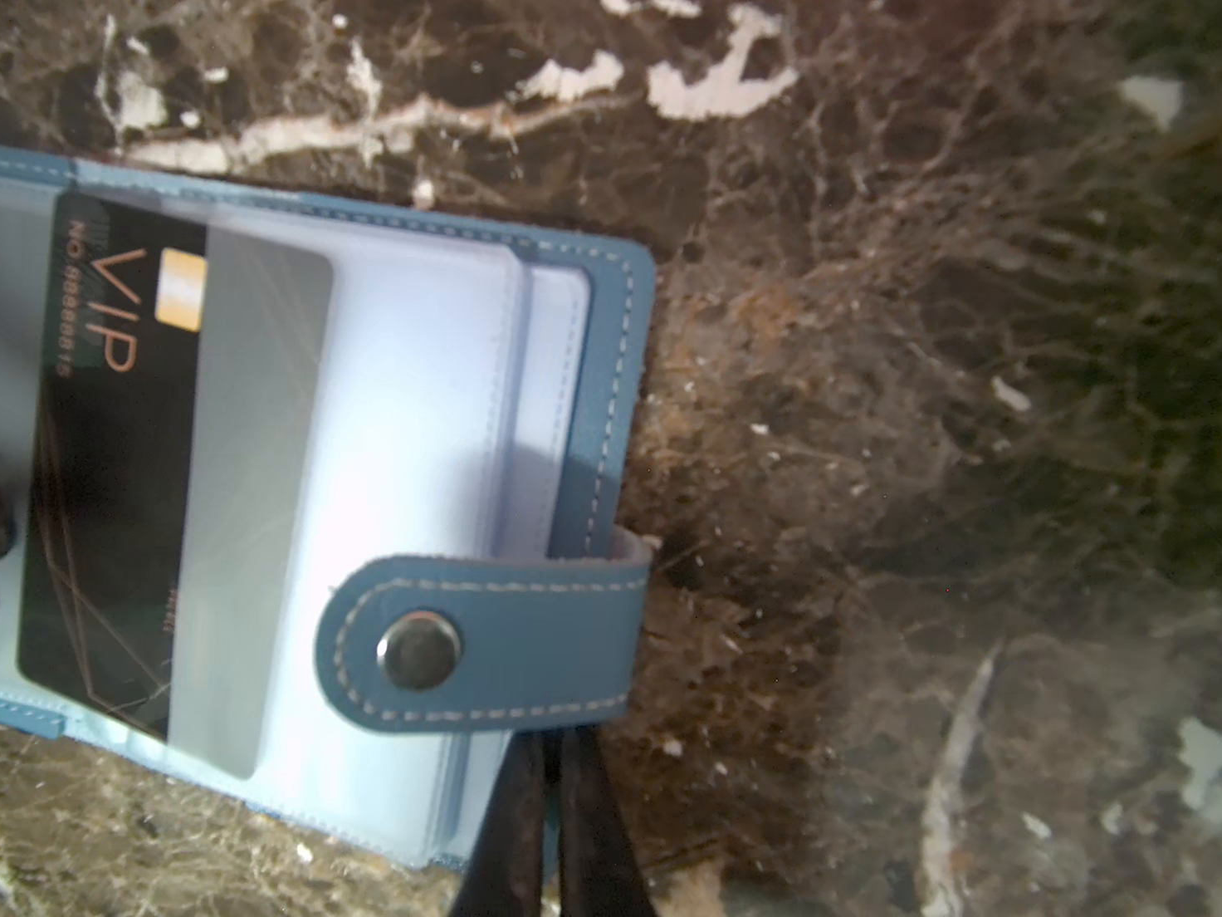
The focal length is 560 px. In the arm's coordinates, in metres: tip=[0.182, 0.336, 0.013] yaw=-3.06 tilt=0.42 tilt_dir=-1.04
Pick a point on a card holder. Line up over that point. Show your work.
Card holder: at (356, 756)
Where the gripper would land: (546, 741)
Error right in the picture ≈ -0.029 m
Error up in the picture ≈ 0.001 m
Picture right, in the arm's axes = (cos(yaw), sin(yaw)) = (cos(-3.06), sin(-3.06)) = (-0.997, -0.082)
Picture up, in the arm's axes = (-sin(yaw), cos(yaw)) = (0.082, -0.997)
Move = error right × picture right + error up × picture up = -0.029 × (-0.997, -0.082) + 0.001 × (0.082, -0.997) = (0.029, 0.001) m
Target = tip + move = (0.182, 0.336) + (0.029, 0.001) = (0.211, 0.337) m
Distance to move = √(0.029² + 0.001²) = 0.029 m
Lined up before moving (within 0.02 m)? 0.029 ≥ 0.02, so no
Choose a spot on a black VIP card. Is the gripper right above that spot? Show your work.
Black VIP card: at (113, 441)
Where the gripper would land: (546, 741)
Error right in the picture ≈ -0.073 m
Error up in the picture ≈ 0.050 m
Picture right, in the arm's axes = (cos(yaw), sin(yaw)) = (cos(-3.06), sin(-3.06)) = (-0.997, -0.082)
Picture up, in the arm's axes = (-sin(yaw), cos(yaw)) = (0.082, -0.997)
Move = error right × picture right + error up × picture up = -0.073 × (-0.997, -0.082) + 0.050 × (0.082, -0.997) = (0.077, -0.044) m
Target = tip + move = (0.182, 0.336) + (0.077, -0.044) = (0.259, 0.292) m
Distance to move = √(0.077² + (-0.044)²) = 0.089 m
Lined up (within 0.02 m)? 0.089 ≥ 0.02, so no
